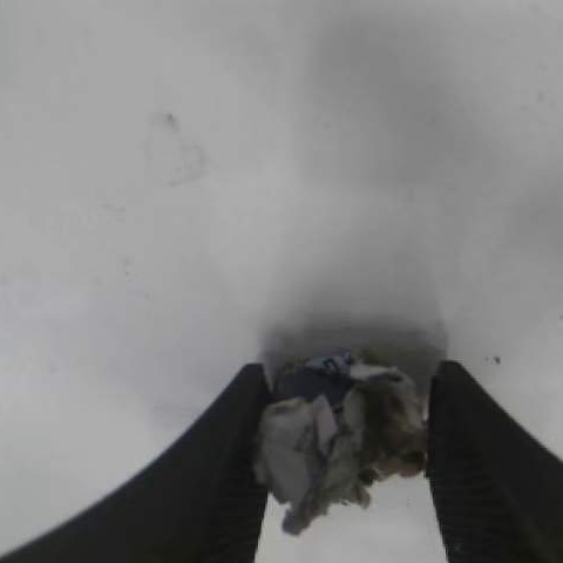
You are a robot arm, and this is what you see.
**Question:** What's the spacing between the jaw tips and the crumpled paper scrap located at 333,440, in mm? Just the number.
**Answer:** 19

